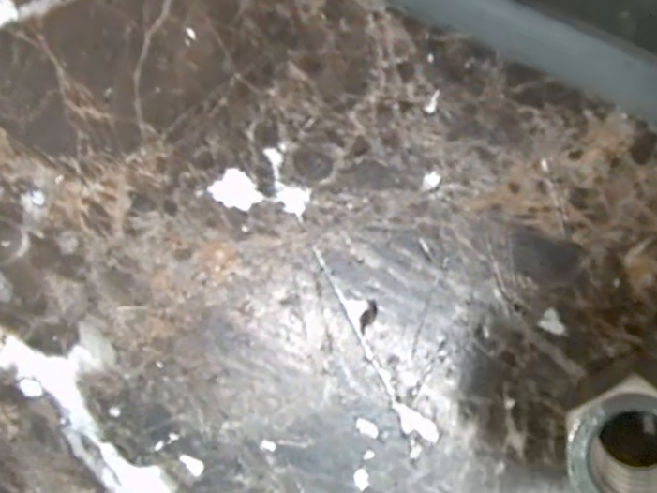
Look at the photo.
Which is nearer in depth, the spot at column 137, row 253 or the spot at column 297, row 45?
spot at column 297, row 45

Which one's nearer, the spot at column 321, row 240 or the spot at column 624, row 393?
spot at column 624, row 393

need distance the spot at column 297, row 45 to the spot at column 440, row 296
[inches] Leave out the unit.
2.1

Pick the farther one: the spot at column 408, row 126 or the spot at column 272, row 465.
spot at column 272, row 465

the depth at the spot at column 440, row 296? [inches] Leave out the unit.
4.8

